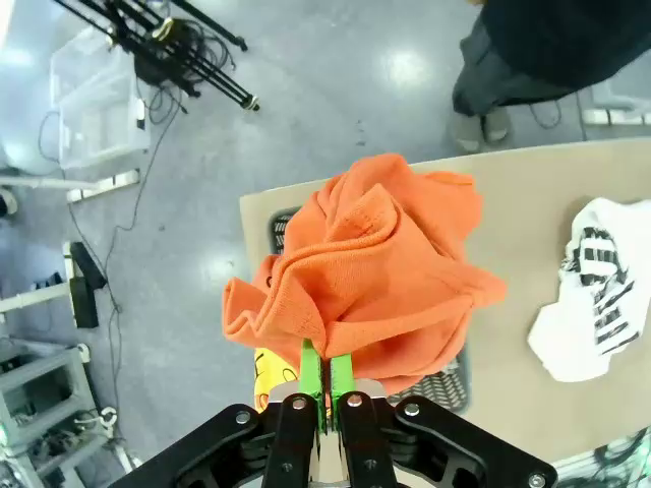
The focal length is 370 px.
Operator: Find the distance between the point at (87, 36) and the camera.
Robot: Approximately 146 cm.
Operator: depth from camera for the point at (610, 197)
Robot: Approximately 48 cm.
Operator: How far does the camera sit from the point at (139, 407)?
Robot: Approximately 171 cm.
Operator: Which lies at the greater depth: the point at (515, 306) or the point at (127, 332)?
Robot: The point at (127, 332).
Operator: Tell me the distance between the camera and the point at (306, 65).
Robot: Approximately 141 cm.
